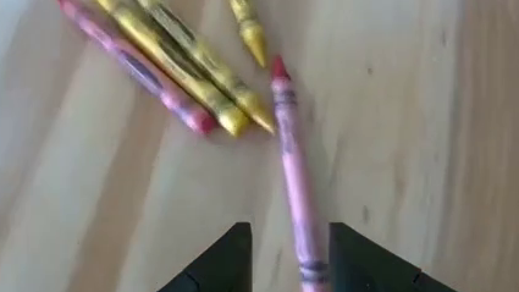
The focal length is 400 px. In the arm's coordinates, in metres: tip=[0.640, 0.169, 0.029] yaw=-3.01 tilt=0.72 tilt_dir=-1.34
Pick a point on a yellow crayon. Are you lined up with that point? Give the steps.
Yellow crayon: at (194, 47)
Spot straight below the gripper: (294, 257)
Error right in the image ≈ -0.037 m
Error up in the image ≈ 0.082 m
Image right, in the arm's axes = (cos(yaw), sin(yaw)) = (cos(-3.01), sin(-3.01)) = (-0.991, -0.131)
Image up, in the arm's axes = (-sin(yaw), cos(yaw)) = (0.131, -0.991)
Move = error right · image right + error up · image up = -0.037 · (-0.991, -0.131) + 0.082 · (0.131, -0.991) = (0.047, -0.076) m
New position = tip + move = (0.640, 0.169) + (0.047, -0.076) = (0.687, 0.093) m
Length of the move = √(0.047² + (-0.076)²) = 0.089 m
Lined up (within 0.02 m)? 0.089 ≥ 0.02, so no
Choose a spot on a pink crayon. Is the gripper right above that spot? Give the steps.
Pink crayon: at (310, 254)
Spot straight below the gripper: (294, 257)
Error right in the image ≈ 0.005 m
Error up in the image ≈ 0.001 m
Image right, in the arm's axes = (cos(yaw), sin(yaw)) = (cos(-3.01), sin(-3.01)) = (-0.991, -0.131)
Image up, in the arm's axes = (-sin(yaw), cos(yaw)) = (0.131, -0.991)
Move = error right · image right + error up · image up = 0.005 · (-0.991, -0.131) + 0.001 · (0.131, -0.991) = (-0.005, -0.002) m
New position = tip + move = (0.640, 0.169) + (-0.005, -0.002) = (0.635, 0.167) m
Length of the move = √((-0.005)² + (-0.002)²) = 0.005 m
Lined up (within 0.02 m)? 0.005 < 0.02, so yes
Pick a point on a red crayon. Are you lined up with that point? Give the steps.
Red crayon: at (148, 73)
Spot straight below the gripper: (294, 257)
Error right in the image ≈ -0.055 m
Error up in the image ≈ 0.071 m
Image right, in the arm's axes = (cos(yaw), sin(yaw)) = (cos(-3.01), sin(-3.01)) = (-0.991, -0.131)
Image up, in the arm's axes = (-sin(yaw), cos(yaw)) = (0.131, -0.991)
Move = error right · image right + error up · image up = -0.055 · (-0.991, -0.131) + 0.071 · (0.131, -0.991) = (0.064, -0.063) m
New position = tip + move = (0.640, 0.169) + (0.064, -0.063) = (0.704, 0.106) m
Length of the move = √(0.064² + (-0.063)²) = 0.090 m
Lined up (within 0.02 m)? 0.090 ≥ 0.02, so no
